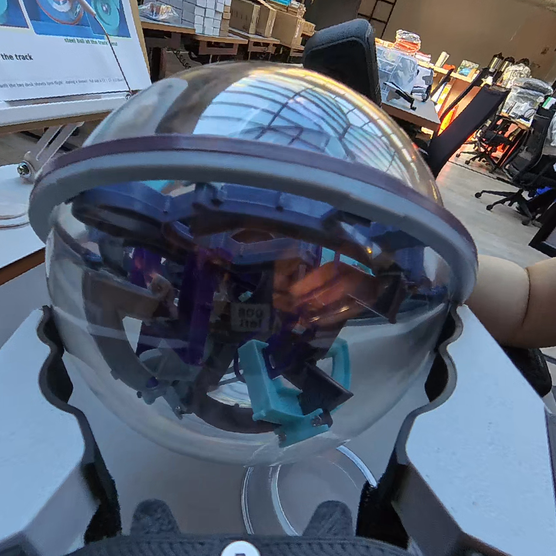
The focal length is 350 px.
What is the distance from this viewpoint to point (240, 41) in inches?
142.34

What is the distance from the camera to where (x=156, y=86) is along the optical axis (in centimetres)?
11.0

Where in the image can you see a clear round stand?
(308, 494)

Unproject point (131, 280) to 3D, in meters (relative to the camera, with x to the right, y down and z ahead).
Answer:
(-0.042, 0.001, 0.095)

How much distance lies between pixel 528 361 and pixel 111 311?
1.669ft

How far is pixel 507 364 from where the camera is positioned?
0.310 feet

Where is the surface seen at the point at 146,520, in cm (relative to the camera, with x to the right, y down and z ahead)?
(-2.2, 4.0, 5.2)

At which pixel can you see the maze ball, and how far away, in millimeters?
(249, 262), 93 millimeters

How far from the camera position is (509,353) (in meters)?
0.453

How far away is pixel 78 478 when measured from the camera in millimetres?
60

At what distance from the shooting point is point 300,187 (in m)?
0.079

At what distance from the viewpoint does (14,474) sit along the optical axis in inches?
2.29

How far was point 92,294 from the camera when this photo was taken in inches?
3.85

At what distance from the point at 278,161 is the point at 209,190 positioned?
0.061ft
